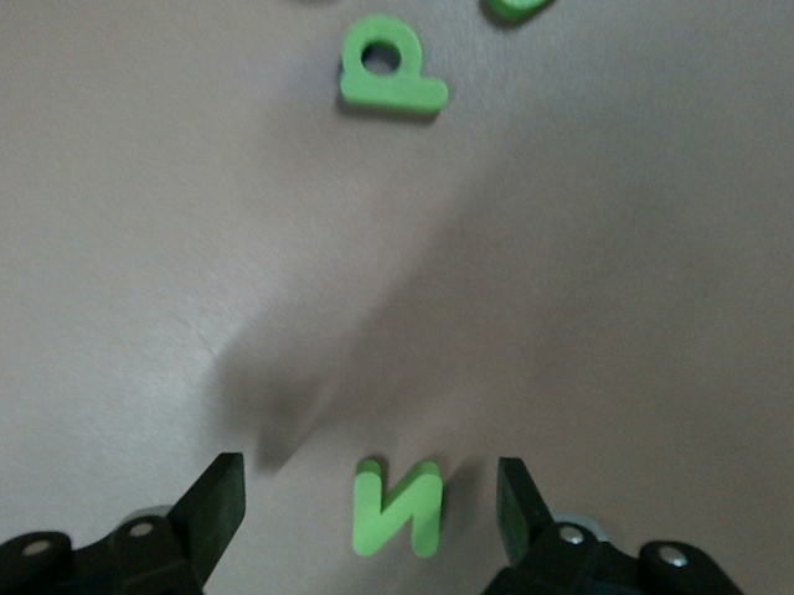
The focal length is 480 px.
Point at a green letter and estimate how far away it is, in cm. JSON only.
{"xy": [414, 498], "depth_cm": 16.3}
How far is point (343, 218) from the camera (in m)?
0.15
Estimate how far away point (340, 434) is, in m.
0.17
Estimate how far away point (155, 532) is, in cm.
10.6
